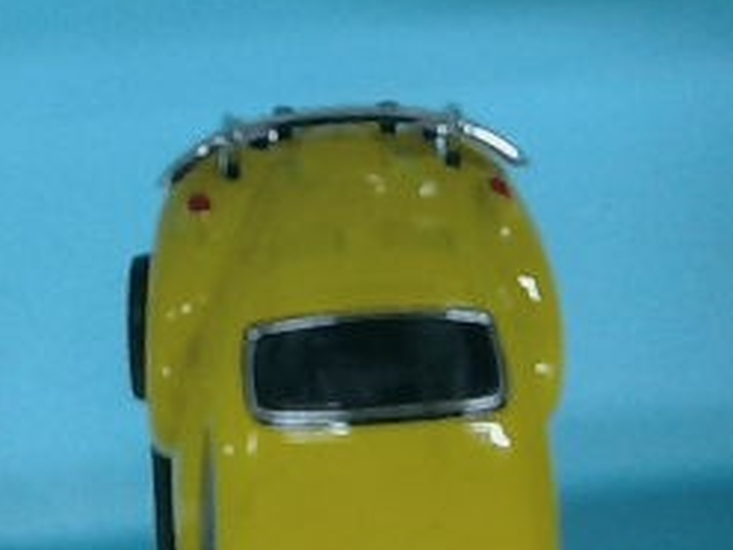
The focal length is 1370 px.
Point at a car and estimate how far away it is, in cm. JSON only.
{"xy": [338, 306], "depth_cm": 13.9}
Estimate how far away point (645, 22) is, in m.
0.301
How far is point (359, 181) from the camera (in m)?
0.150
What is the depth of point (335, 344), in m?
0.138
